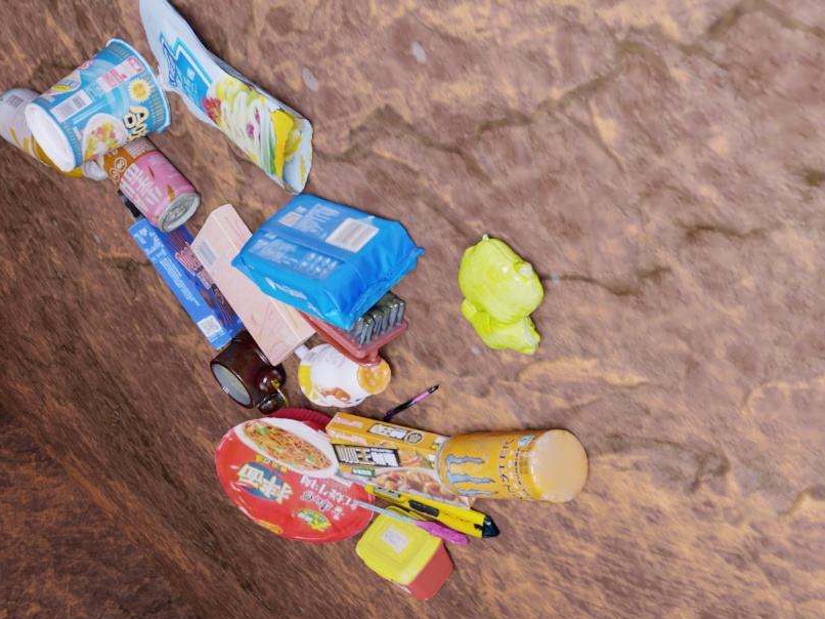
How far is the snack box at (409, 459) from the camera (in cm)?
94.0
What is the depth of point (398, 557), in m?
1.04
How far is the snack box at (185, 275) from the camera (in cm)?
103.1
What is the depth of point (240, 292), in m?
0.95
